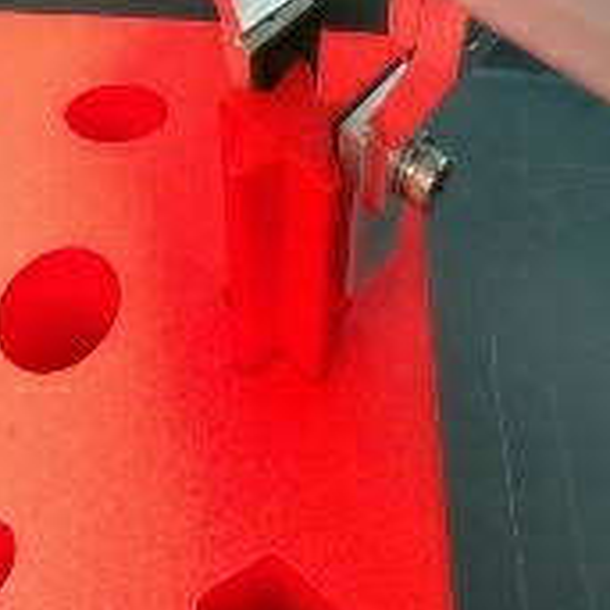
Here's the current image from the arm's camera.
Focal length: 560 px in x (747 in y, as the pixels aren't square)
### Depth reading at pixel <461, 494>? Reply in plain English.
The depth is 19.3 cm.

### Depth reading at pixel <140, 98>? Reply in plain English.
The depth is 21.6 cm.

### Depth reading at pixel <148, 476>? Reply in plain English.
The depth is 13.7 cm.

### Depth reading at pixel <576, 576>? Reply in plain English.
The depth is 18.2 cm.

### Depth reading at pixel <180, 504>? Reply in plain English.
The depth is 13.4 cm.

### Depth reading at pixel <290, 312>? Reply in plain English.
The depth is 14.3 cm.

